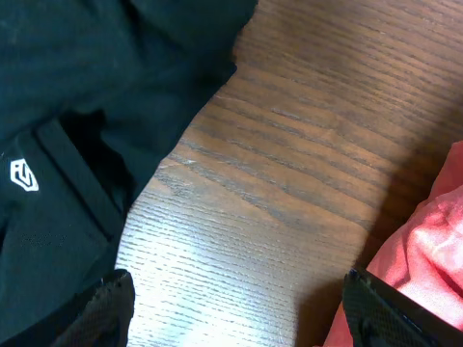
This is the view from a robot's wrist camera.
<question>From the fingertips, how would one move along the gripper's axes to arrive at the dark garment at [73, 82] in centimetres? Just the number. Positive means right and down and forward.</question>
<answer>[-10.0, -3.9, 12.2]</answer>
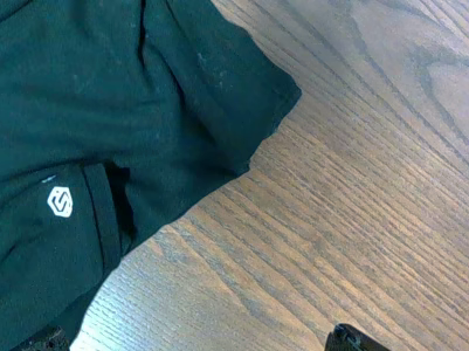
<question>From the fingertips, how would one move along the gripper's axes to arrive at the dark garment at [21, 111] in centimetres? Just the number. Use signs: + is right and down and forward.</question>
<answer>[-12.4, -1.8, 19.5]</answer>
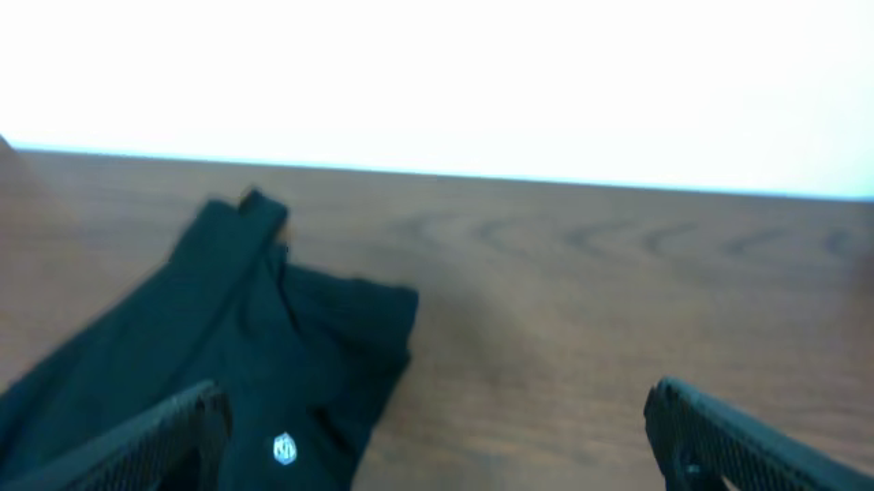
<question>From the fingertips, how would one move along the gripper's axes to arrive at the small white logo in centimetres? Just the number. Count right and down and forward as positive.</question>
<answer>[-12.0, 21.2, 16.5]</answer>
